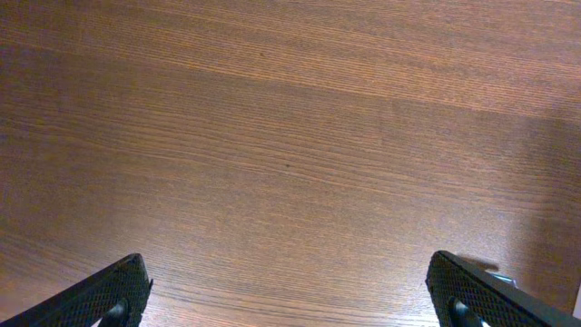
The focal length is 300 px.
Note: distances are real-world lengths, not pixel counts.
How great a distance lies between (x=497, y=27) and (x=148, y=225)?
44.0cm

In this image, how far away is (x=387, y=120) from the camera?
0.32 m

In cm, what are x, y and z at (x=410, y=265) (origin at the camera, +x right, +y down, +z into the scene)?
(13.2, 11.2, 32.3)

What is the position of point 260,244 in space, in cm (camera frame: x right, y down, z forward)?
(-3.4, 9.1, 33.1)

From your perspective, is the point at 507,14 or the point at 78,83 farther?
the point at 78,83

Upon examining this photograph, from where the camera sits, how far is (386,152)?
32.0 cm

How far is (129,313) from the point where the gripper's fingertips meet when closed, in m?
0.05

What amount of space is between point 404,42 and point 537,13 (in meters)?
0.14

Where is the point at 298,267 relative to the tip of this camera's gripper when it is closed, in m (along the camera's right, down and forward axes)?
(0.009, 0.082, 0.235)

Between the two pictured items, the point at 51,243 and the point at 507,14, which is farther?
the point at 51,243

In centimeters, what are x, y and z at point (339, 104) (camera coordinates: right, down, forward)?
(5.3, -6.5, 32.1)

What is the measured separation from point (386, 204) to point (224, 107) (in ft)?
0.68

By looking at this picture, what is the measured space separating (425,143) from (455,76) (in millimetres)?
78

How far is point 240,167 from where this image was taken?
1.081 feet

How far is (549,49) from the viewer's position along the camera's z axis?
30.7 centimetres

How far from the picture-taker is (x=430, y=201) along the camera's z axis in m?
0.32

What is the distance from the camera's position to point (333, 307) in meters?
0.33

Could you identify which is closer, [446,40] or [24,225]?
[446,40]

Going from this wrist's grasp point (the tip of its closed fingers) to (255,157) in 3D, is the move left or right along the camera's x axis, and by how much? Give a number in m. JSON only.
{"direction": "left", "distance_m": 0.039}

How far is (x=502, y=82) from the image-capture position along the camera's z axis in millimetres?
310

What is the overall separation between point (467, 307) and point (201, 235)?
30.1 cm

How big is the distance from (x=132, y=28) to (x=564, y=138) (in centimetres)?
48.5

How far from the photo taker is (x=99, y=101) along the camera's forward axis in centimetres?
33.6

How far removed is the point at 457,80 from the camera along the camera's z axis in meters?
0.31

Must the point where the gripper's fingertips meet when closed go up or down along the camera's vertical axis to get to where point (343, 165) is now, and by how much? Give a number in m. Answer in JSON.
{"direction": "up", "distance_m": 0.032}
